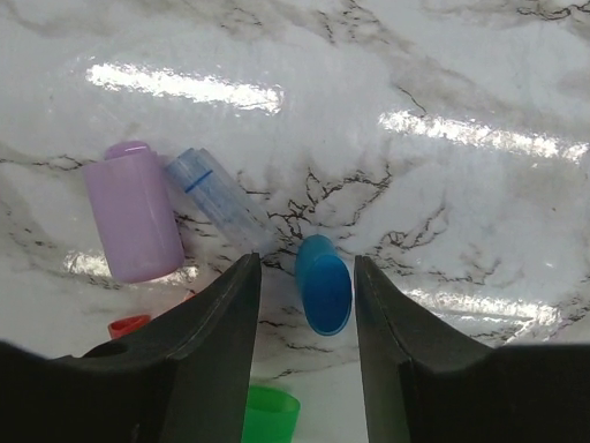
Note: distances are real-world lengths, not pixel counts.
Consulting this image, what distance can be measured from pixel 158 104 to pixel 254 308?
76 mm

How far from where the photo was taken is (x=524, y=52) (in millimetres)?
159

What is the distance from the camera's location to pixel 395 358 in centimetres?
7.0

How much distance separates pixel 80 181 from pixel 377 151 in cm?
10.4

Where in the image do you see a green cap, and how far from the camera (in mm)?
(266, 430), 162 mm

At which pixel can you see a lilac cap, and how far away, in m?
(131,211), 0.143 m

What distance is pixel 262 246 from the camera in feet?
0.530

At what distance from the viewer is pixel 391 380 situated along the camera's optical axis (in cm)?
7.0

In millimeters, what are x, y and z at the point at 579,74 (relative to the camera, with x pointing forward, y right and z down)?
(162, 108, -56)

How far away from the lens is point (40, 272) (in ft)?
0.530

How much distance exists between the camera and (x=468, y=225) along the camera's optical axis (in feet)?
0.551

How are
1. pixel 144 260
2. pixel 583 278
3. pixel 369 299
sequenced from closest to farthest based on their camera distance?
pixel 369 299 → pixel 144 260 → pixel 583 278

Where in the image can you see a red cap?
(128, 325)

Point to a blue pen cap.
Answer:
(324, 284)

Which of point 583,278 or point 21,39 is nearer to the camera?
point 21,39

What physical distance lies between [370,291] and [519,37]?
0.382 feet

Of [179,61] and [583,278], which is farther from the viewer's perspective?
[583,278]

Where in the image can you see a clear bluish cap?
[220, 200]

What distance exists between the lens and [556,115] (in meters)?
0.164

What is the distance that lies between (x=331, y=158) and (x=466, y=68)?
0.195ft

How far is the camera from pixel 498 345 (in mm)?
176

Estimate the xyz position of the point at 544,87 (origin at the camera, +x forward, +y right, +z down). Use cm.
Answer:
(16.2, 9.4, -5.1)
